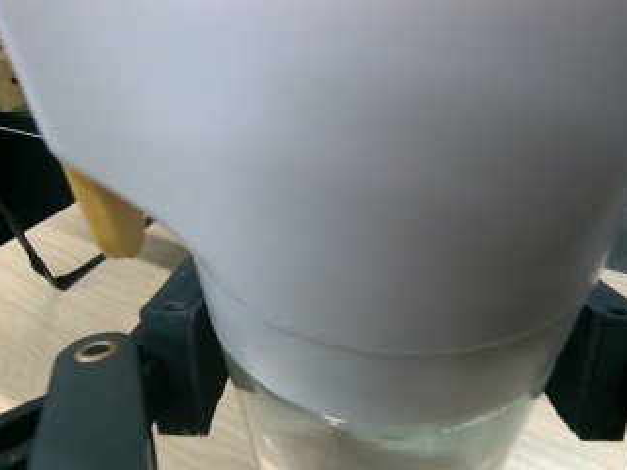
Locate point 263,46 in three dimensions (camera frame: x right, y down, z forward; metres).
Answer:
(-0.004, -0.016, 0.036)

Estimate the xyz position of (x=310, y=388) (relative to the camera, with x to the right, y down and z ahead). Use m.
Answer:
(0.000, 0.023, 0.064)

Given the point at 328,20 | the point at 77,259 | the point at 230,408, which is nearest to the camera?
the point at 328,20

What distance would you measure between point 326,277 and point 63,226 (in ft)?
1.981

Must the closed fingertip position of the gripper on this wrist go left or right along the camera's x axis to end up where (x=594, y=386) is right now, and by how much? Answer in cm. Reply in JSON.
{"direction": "right", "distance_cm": 3.4}

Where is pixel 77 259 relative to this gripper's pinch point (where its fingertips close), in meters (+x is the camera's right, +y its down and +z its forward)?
(-0.286, 0.022, 0.390)

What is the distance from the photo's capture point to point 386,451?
2.75 inches

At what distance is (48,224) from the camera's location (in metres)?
0.568

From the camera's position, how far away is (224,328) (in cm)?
6.7

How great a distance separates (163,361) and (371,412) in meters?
0.035

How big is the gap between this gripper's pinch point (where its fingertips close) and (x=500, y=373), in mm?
54

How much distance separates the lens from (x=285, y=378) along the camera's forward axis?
0.064 meters

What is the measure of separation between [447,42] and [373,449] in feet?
0.206

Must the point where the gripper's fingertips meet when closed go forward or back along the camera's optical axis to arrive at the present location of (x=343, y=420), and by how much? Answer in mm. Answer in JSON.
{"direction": "back", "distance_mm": 45}

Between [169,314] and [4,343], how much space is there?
436 mm

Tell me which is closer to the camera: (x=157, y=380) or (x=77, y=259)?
(x=157, y=380)

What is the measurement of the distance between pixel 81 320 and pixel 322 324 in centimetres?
43.7

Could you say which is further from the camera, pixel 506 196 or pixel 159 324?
pixel 159 324

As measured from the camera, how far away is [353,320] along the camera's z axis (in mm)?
52

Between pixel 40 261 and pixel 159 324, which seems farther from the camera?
pixel 40 261

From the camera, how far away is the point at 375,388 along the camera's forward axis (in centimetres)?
6.0

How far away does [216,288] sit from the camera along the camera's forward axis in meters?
0.061

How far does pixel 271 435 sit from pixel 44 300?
46.1 centimetres

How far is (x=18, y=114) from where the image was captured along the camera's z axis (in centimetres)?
29.8

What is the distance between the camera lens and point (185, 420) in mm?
75

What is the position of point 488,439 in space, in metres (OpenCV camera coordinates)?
(0.031, 0.036, 0.073)

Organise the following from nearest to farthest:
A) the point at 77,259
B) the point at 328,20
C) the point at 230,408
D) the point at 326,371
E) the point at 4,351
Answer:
1. the point at 328,20
2. the point at 326,371
3. the point at 230,408
4. the point at 4,351
5. the point at 77,259
